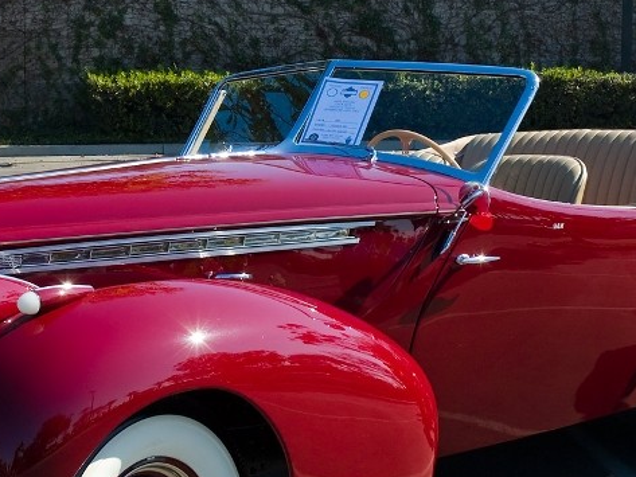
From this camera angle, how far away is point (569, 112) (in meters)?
20.7

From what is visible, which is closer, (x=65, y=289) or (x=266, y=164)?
(x=65, y=289)

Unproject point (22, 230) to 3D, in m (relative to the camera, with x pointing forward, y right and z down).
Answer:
(3.26, -0.78, -0.02)

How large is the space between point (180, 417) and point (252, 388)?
194 mm

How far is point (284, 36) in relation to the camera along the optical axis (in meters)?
23.5

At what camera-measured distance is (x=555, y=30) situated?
24.4 metres

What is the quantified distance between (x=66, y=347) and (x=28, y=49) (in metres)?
20.3

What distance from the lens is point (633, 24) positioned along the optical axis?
2467cm

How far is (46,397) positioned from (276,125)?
213 cm

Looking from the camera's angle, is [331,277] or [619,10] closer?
[331,277]

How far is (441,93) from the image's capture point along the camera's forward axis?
4666mm

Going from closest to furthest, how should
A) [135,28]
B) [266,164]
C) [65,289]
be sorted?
[65,289] < [266,164] < [135,28]

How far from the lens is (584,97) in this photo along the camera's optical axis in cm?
2063

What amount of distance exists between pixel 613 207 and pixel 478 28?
65.9ft

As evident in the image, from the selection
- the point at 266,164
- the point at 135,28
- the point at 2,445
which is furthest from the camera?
the point at 135,28

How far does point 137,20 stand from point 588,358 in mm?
19508

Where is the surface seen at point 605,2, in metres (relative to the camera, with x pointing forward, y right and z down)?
(24.56, 5.47, -4.51)

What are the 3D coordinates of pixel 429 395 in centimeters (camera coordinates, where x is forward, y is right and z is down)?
(364, 32, 46)

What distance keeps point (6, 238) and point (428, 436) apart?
131 cm

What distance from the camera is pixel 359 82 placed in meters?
4.70

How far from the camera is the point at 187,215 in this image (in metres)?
3.52

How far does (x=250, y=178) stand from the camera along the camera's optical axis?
3908 mm

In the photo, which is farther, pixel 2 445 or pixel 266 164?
pixel 266 164
